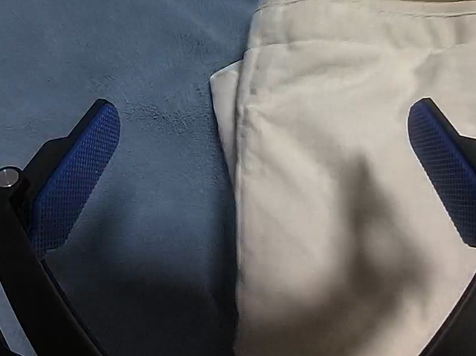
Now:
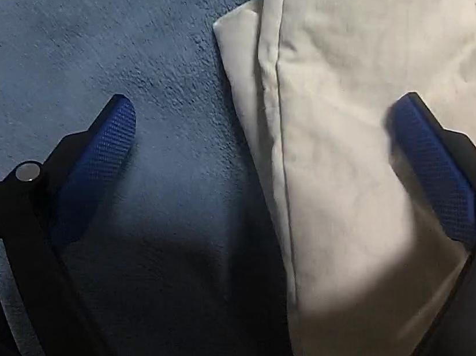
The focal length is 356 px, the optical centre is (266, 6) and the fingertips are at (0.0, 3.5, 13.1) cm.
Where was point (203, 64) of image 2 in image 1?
[201, 105]
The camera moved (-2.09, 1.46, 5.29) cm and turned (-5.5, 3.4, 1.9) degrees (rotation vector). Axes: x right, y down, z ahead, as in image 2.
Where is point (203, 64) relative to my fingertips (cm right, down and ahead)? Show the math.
Same point in image 1: (201, 105)
Lens distortion: too large to triangulate
Depth ≈ 13.8 cm
Right of the camera = (x - centre x) · depth / focal length = (203 - 266) · 13.8 / 356 = -2.4 cm
Down from the camera = (y - centre y) · depth / focal length = (64 - 6) · 13.8 / 356 = 2.2 cm
Offset = (right, down, depth) - fingertips = (-2.4, 2.2, 13.8) - (0.0, 3.5, 13.1) = (-2.4, -1.3, 0.7) cm
Between the fingers? maybe
